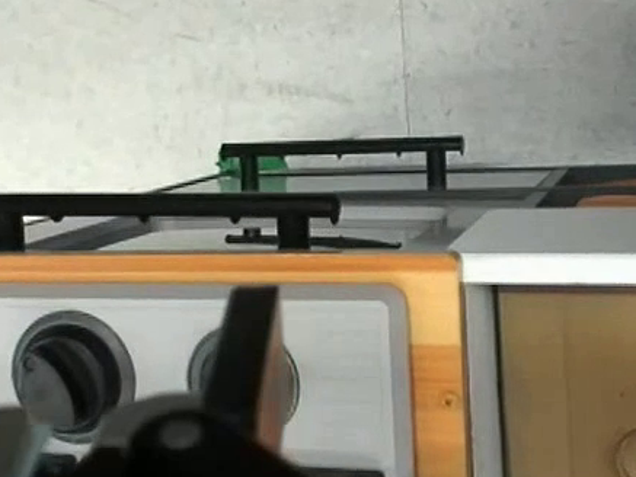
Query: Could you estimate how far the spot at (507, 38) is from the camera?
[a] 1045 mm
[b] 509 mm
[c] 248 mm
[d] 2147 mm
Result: [a] 1045 mm
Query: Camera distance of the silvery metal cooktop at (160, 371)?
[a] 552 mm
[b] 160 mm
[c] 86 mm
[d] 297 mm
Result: [a] 552 mm
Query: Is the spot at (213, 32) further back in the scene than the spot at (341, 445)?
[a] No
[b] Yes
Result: [b] Yes
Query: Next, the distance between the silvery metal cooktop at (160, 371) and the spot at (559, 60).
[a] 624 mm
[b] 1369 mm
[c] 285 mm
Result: [a] 624 mm
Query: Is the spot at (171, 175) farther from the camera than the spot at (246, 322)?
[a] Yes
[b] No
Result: [a] Yes
